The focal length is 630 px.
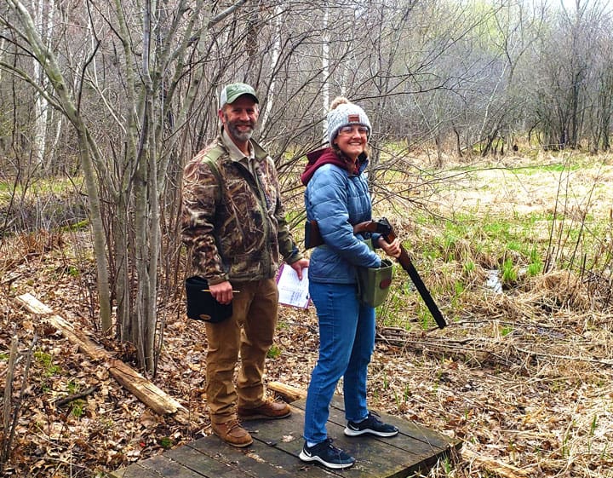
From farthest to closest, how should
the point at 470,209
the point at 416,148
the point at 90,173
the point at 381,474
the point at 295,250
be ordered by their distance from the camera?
the point at 470,209 → the point at 416,148 → the point at 90,173 → the point at 295,250 → the point at 381,474

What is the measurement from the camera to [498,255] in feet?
29.1

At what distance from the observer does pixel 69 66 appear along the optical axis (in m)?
5.62

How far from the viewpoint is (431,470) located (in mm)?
3578

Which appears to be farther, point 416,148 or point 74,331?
point 416,148

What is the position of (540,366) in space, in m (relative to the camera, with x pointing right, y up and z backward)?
(2.18, -1.19, -5.91)

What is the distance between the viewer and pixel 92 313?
5543mm

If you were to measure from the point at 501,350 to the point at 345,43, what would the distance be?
3.93 metres

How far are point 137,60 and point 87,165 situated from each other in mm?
1023

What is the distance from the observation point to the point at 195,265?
3486mm

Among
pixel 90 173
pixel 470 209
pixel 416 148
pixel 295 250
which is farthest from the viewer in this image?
pixel 470 209

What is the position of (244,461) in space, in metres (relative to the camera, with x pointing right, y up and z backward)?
(-0.34, -1.23, -3.51)

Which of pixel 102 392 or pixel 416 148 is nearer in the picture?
pixel 102 392

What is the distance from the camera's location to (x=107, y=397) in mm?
4637

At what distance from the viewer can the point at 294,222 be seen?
7.37m

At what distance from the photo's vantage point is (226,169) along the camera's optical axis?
3.52 m

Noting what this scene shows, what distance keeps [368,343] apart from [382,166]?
3.69 m

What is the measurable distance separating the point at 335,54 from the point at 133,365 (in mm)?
4135

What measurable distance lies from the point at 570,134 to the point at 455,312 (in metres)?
18.6

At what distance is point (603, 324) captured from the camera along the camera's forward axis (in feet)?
22.1

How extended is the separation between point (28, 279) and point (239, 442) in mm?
4483

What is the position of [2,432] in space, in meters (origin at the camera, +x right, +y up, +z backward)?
(-1.73, -1.10, -3.60)
